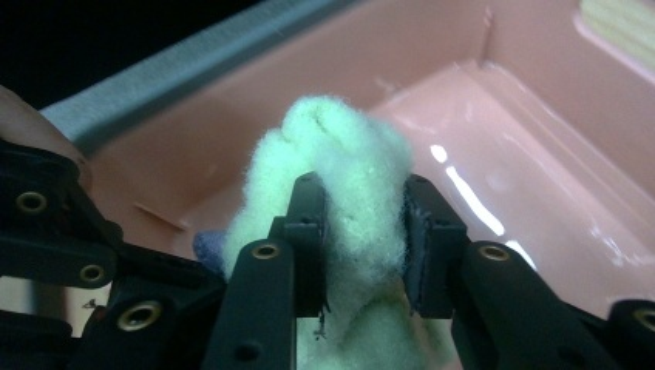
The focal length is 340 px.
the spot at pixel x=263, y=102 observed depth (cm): 18.4
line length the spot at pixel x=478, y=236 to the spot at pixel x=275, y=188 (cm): 13.1
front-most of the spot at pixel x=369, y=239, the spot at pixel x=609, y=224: spot at pixel x=369, y=239
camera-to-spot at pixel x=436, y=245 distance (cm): 7.5
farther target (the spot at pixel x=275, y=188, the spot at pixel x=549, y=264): spot at pixel x=549, y=264
